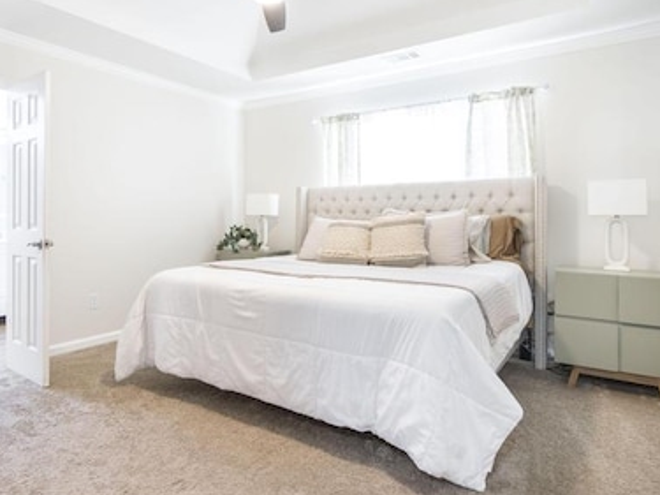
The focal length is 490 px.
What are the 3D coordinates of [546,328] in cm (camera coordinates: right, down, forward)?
(155, 57, 390)

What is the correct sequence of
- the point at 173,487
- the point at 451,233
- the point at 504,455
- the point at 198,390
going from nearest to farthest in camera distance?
the point at 173,487 < the point at 504,455 < the point at 198,390 < the point at 451,233

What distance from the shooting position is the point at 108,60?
3.90 metres

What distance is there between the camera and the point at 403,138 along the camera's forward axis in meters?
4.64

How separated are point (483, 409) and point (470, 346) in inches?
9.6

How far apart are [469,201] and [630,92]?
1.32 metres

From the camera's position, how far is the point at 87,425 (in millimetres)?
2492

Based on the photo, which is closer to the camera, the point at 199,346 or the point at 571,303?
the point at 199,346

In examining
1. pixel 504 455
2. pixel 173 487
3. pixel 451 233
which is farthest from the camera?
pixel 451 233

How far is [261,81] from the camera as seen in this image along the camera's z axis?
475 cm

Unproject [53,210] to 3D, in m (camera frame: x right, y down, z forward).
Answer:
(-2.17, -0.29, 3.59)

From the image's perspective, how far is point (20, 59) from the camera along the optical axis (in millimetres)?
3304

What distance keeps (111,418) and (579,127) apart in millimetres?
3776

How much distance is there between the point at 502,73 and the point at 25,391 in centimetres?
424

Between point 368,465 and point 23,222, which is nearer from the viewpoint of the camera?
point 368,465

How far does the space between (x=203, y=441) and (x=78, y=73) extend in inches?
121

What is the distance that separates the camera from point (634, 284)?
331 centimetres

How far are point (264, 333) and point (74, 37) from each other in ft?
8.83

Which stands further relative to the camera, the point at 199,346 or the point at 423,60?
the point at 423,60

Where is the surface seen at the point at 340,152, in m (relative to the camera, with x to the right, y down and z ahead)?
(0.08, -0.96, 4.91)

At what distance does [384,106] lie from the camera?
4703 millimetres

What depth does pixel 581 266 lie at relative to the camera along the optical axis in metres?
3.89

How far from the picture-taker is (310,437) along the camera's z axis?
251 cm
